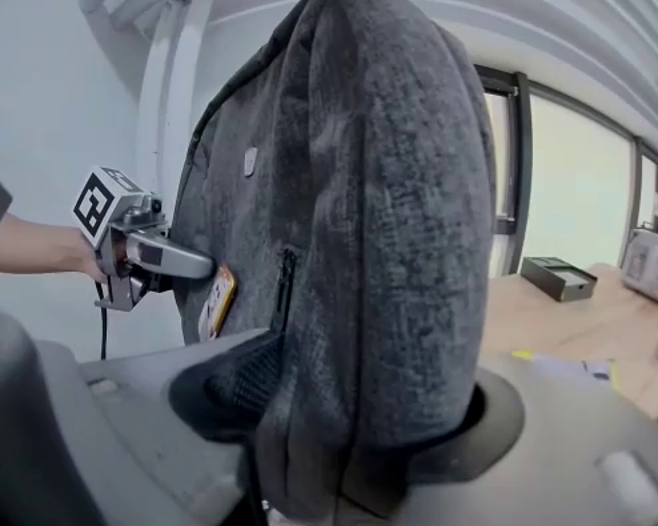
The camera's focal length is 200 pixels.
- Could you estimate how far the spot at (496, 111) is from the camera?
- 0.700 metres
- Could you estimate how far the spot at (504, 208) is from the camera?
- 0.891 metres
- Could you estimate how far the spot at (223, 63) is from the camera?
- 0.563 metres
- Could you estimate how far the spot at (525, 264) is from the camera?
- 0.622 metres
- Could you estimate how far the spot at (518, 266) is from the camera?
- 0.928 metres
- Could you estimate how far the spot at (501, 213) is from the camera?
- 0.911 metres
